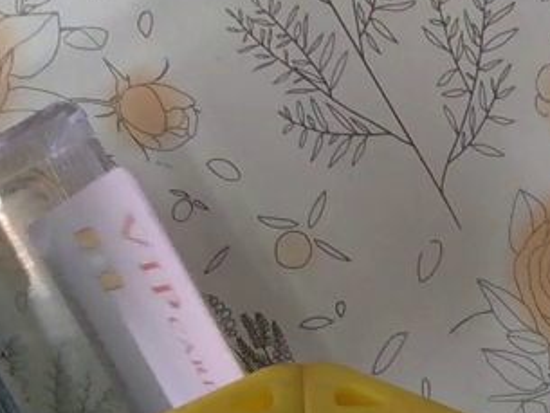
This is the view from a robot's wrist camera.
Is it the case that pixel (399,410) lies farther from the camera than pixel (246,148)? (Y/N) N
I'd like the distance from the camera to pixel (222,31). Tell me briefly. Looking through the camera, pixel (222,31) is about 16.7 cm away.
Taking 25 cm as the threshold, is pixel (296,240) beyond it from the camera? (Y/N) N
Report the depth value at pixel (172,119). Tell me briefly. The estimated depth of pixel (172,119) from the camera is 16.9 cm.
